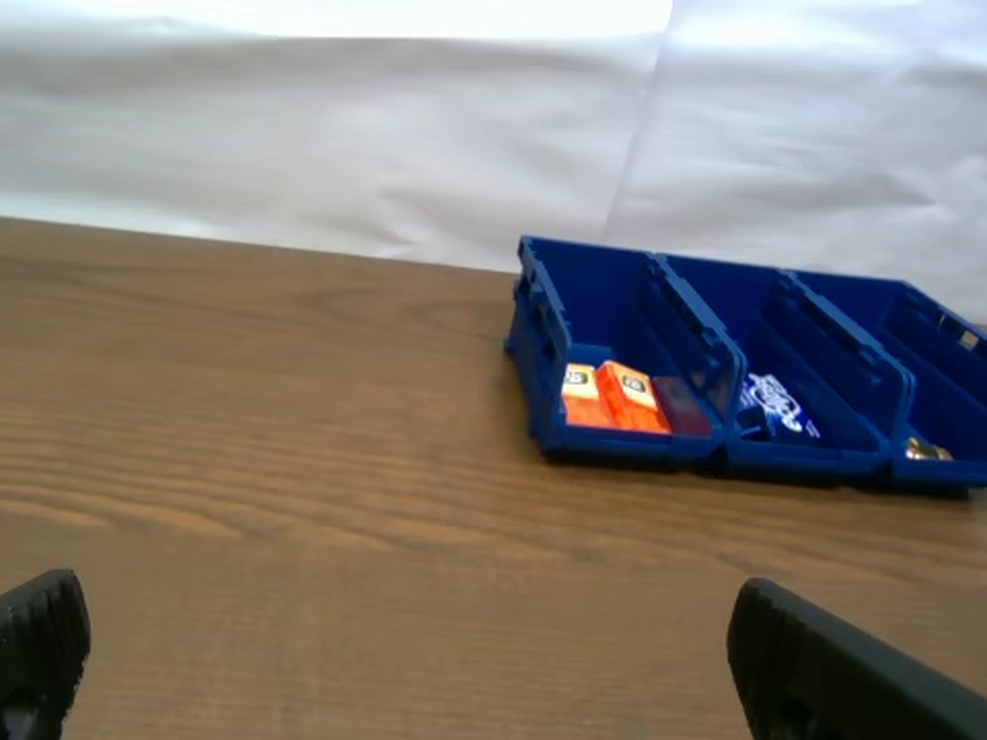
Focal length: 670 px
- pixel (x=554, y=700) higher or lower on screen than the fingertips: Lower
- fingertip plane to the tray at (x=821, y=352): 32.6 cm
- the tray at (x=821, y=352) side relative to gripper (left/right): Right
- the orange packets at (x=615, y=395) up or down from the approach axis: Down
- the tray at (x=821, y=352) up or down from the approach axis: Down
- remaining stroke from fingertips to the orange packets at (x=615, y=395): 29.2 cm
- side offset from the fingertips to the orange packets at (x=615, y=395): Right by 12.6 cm
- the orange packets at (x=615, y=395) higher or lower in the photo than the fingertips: Higher
